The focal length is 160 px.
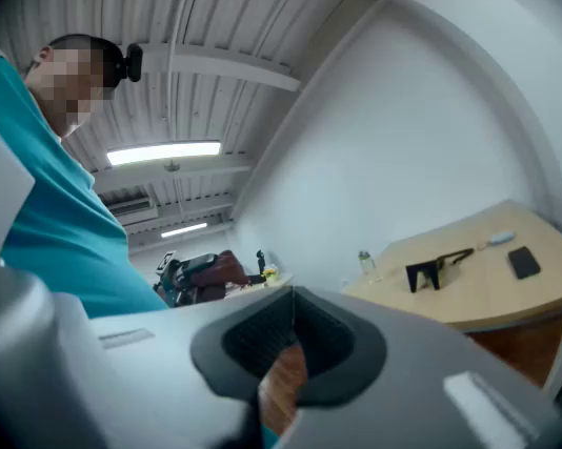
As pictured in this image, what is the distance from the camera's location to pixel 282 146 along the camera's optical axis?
1993 mm

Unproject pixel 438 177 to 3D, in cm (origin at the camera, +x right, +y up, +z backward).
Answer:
(106.6, 30.7, -75.8)

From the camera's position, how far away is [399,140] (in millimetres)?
901

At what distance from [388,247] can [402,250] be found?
23.4 cm

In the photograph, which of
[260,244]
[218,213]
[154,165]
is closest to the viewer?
[154,165]

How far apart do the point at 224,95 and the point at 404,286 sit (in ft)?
7.258

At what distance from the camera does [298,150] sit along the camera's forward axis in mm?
1781

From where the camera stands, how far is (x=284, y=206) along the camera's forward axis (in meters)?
2.344

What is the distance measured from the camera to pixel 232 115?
1.697 metres

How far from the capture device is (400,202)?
1.048 meters

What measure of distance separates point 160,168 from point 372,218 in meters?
2.733

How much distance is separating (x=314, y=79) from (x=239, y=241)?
14.411 feet

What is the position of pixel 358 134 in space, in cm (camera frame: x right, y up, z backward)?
(66.2, 77.9, -114.7)

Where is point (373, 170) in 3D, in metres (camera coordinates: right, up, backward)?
(0.770, 0.445, -1.156)

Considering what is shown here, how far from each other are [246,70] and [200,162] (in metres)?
1.551

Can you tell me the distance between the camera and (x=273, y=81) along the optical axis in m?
1.202

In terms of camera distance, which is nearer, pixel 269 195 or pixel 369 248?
pixel 369 248

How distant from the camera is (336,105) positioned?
120.4 cm

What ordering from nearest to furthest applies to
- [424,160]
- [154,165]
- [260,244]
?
[424,160], [154,165], [260,244]

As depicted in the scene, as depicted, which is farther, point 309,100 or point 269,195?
point 269,195

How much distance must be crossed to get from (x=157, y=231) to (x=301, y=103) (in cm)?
480.7

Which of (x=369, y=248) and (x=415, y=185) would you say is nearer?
(x=415, y=185)

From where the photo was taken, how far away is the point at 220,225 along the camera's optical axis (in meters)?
4.761
